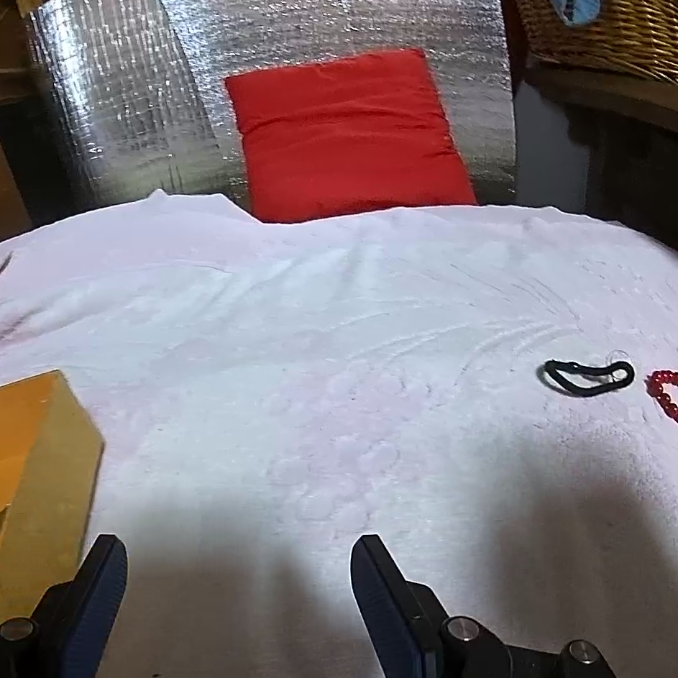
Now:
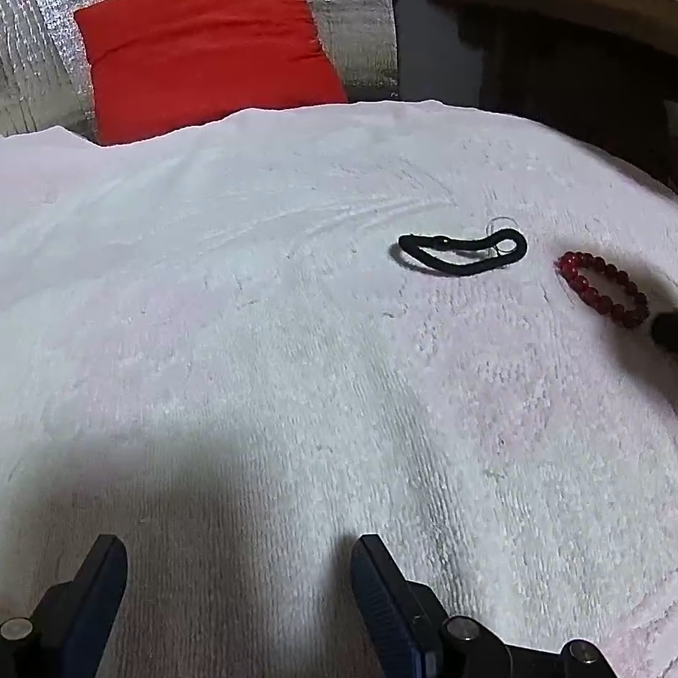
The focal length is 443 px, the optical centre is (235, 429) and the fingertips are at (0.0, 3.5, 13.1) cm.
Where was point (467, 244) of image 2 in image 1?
[591, 370]
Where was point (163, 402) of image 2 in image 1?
[380, 477]
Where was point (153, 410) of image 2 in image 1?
[373, 482]
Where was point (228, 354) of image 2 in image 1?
[428, 445]
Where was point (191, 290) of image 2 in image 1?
[391, 387]
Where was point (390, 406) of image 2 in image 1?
[540, 497]
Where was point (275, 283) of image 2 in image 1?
[455, 391]
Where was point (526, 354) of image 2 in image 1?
[628, 462]
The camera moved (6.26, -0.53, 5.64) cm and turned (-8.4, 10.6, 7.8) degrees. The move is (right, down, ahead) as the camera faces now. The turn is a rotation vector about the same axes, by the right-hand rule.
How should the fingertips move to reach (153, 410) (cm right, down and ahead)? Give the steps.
In image 1: (373, 482)
Lens distortion: small
With the camera's turn undone = (373, 482) rotated by (8.4, -10.6, -7.8) degrees = (288, 403)
Parallax in x = 288 - 153 = 135 px
Pixels from centre = 288 - 235 = 53 px
Depth = (focal length * move right - pixels from centre * move ahead) / parallax = (443 * 6.26 - 53 * 5.64) / 135 = (2773.18 - 298.92) / 135 = 2474.26 / 135 = 18.3 cm
Right of the camera = (x - centre x) * depth / focal length = (153 - 235) * 18.3 / 443 = -3.4 cm
Down from the camera = (y - centre y) * depth / focal length = (410 - 429) * 18.3 / 443 = -0.8 cm
From the fingertips = (right, down, depth) - fingertips = (-3.4, -0.8, 18.3) - (0.0, 3.5, 13.1) = (-3.4, -4.3, 5.2) cm
Between the fingers? no
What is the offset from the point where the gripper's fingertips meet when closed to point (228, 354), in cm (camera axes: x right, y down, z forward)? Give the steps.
In image 1: (428, 445)
Lens distortion: too large to triangulate
Estimated depth ~ 18.3 cm
Right of the camera = (x - centre x) * depth / focal length = (228 - 235) * 18.3 / 443 = -0.3 cm
Down from the camera = (y - centre y) * depth / focal length = (354 - 429) * 18.3 / 443 = -3.1 cm
From the fingertips = (right, down, depth) - fingertips = (-0.3, -3.1, 18.3) - (0.0, 3.5, 13.1) = (-0.3, -6.6, 5.2) cm
Between the fingers? no
